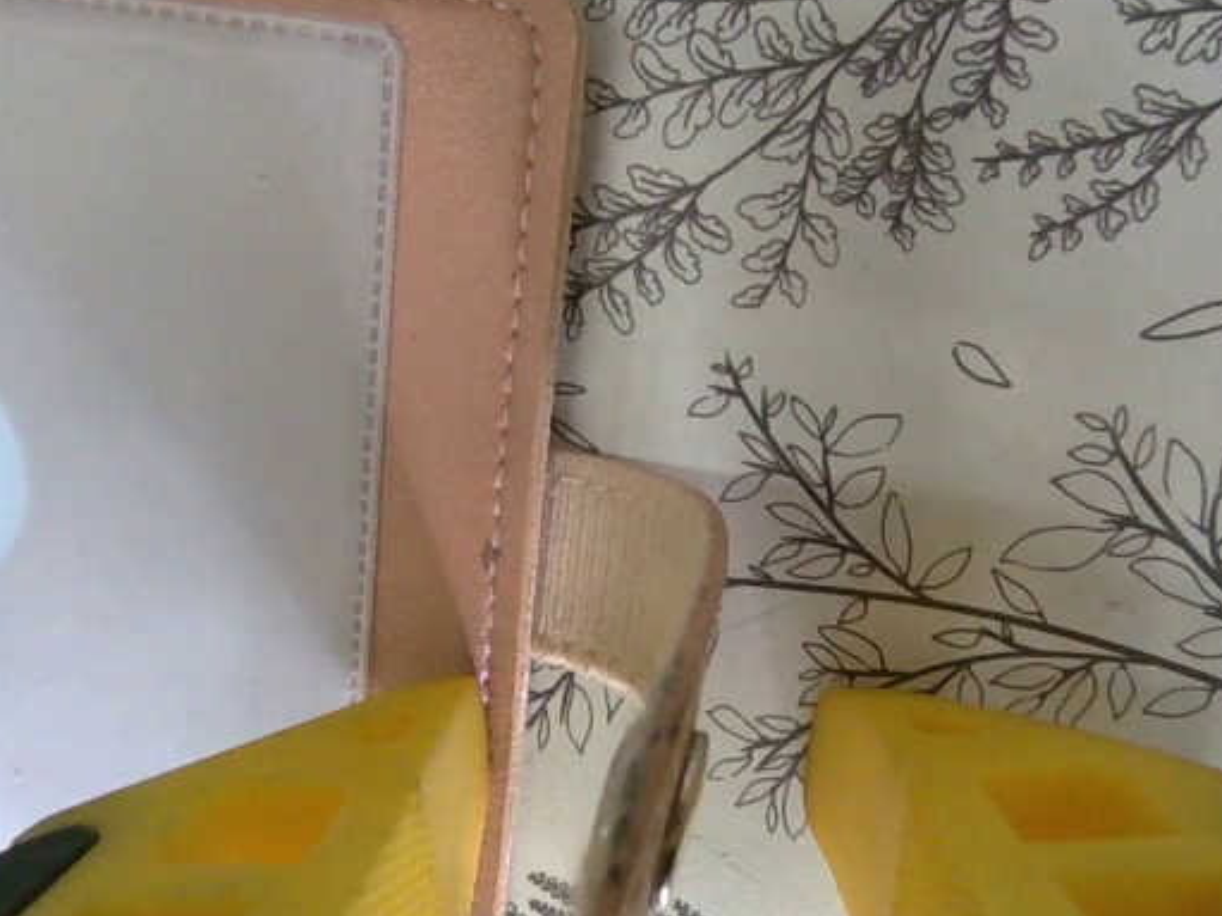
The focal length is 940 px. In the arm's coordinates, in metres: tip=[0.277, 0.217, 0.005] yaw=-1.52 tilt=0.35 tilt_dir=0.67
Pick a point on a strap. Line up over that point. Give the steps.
Strap: pixel (642, 606)
Where the gripper would land: (664, 721)
Error right in the image: about -0.001 m
Error up in the image: about 0.013 m
Image right, in the arm's axes = (cos(yaw), sin(yaw)) = (cos(-1.52), sin(-1.52)) = (0.051, -0.999)
Image up, in the arm's axes = (-sin(yaw), cos(yaw)) = (0.999, 0.051)
Move = error right * image right + error up * image up = -0.001 * (0.051, -0.999) + 0.013 * (0.999, 0.051) = (0.013, 0.002) m
New position = tip + move = (0.277, 0.217) + (0.013, 0.002) = (0.290, 0.219) m
Distance to move = sqrt(0.013^2 + 0.002^2) = 0.013 m
Already lined up (within 0.02 m)? 0.013 < 0.02, so yes
